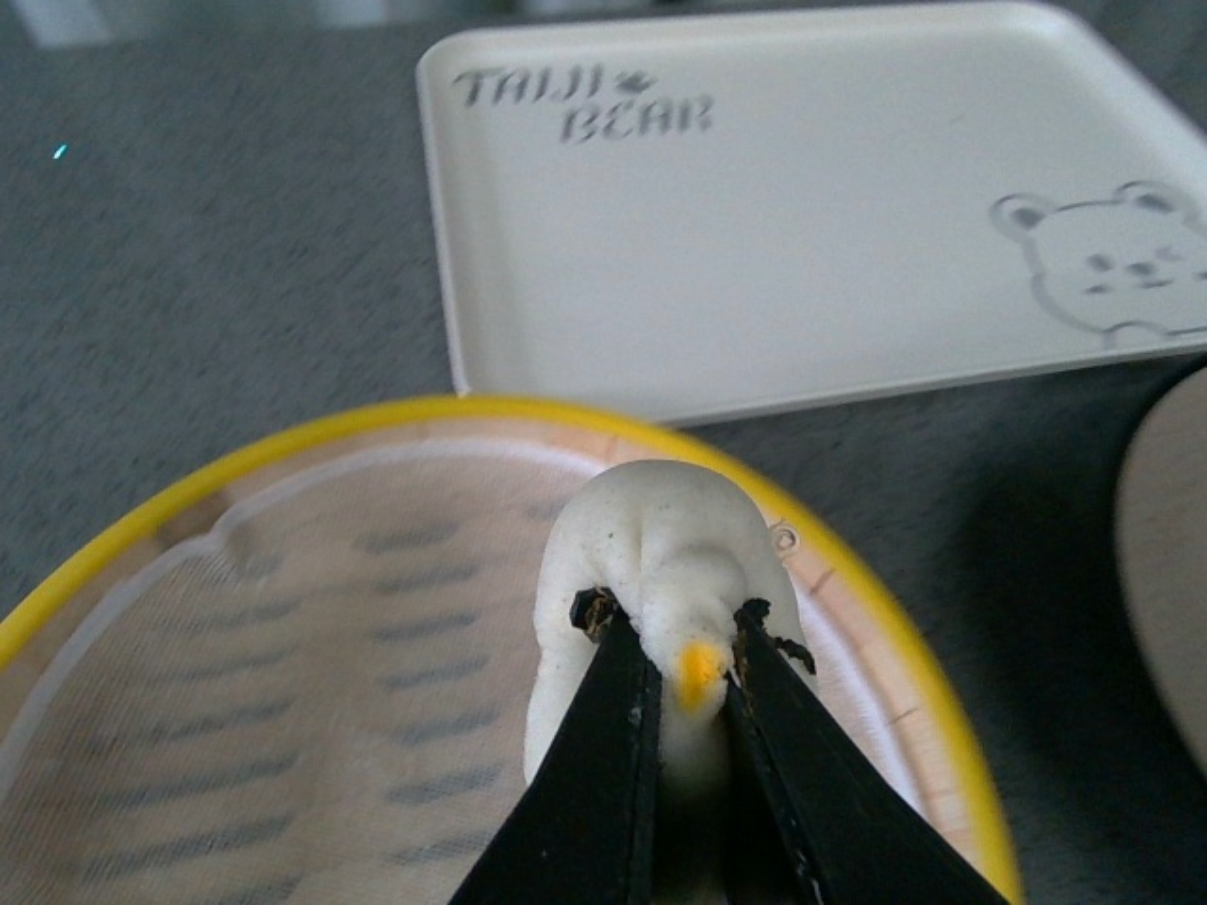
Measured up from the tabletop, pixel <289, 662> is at 3 centimeters.
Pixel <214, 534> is 5 centimeters above the tabletop.
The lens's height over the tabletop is 21 centimeters.
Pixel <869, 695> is 4 centimeters above the tabletop.
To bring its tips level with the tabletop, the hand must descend 12 centimeters.
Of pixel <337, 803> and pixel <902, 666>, pixel <337, 803> is lower.
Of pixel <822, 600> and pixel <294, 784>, pixel <294, 784> is lower.
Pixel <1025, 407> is 0 centimeters above the tabletop.
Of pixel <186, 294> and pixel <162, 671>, pixel <162, 671> is higher.
